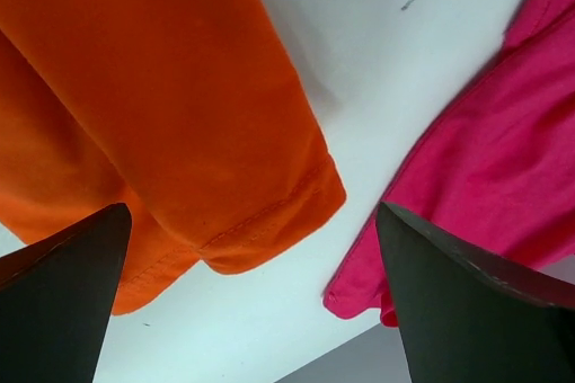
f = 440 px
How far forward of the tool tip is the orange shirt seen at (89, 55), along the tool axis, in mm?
17 millimetres
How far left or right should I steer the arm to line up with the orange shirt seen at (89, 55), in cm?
left 4.4 centimetres
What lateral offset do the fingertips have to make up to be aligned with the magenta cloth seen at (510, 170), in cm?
right 13.7 centimetres
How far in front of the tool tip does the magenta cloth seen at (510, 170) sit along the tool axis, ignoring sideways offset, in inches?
2.4 inches
